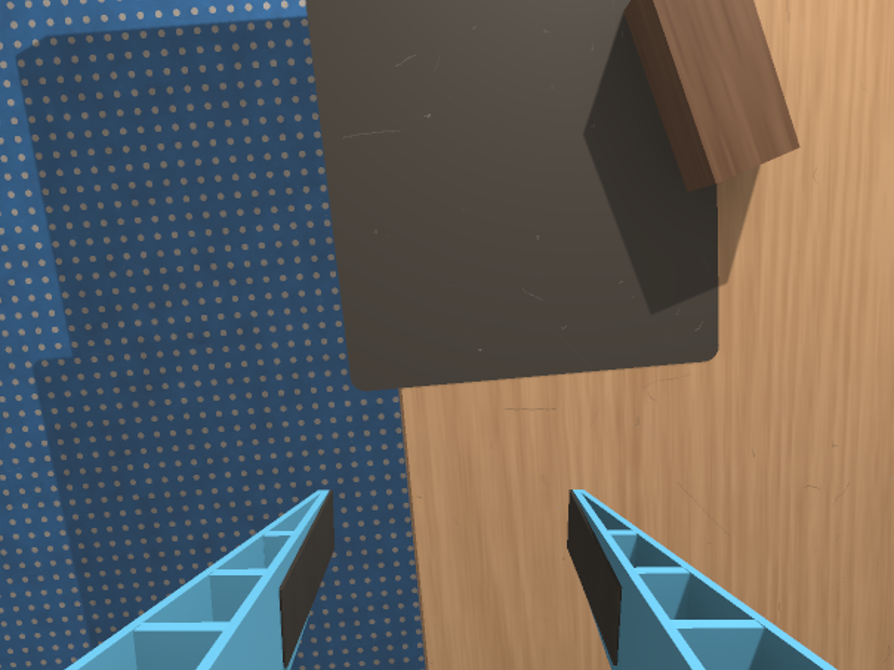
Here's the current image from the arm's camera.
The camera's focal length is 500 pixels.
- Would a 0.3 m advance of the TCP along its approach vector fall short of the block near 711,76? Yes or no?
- No.
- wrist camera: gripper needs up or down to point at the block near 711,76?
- Up.
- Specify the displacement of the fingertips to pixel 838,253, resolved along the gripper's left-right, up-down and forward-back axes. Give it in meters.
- 0.210 m right, 0.070 m up, 0.150 m forward.
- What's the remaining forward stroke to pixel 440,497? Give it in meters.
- 0.147 m.
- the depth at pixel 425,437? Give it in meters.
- 0.283 m.
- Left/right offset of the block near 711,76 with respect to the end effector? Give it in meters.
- 0.120 m right.
